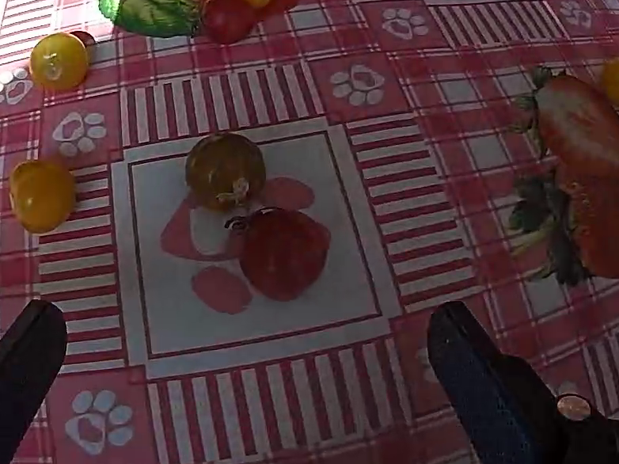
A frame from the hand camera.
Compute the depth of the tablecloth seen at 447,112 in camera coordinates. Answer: The tablecloth seen at 447,112 lies at roughly 15.9 centimeters from the camera.
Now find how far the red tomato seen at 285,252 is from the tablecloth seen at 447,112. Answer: The straight-line distance between the tablecloth seen at 447,112 and the red tomato seen at 285,252 is 8.3 centimeters.
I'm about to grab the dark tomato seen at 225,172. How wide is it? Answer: A gripper closing on the dark tomato seen at 225,172 needs an opening of about 2.2 centimeters.
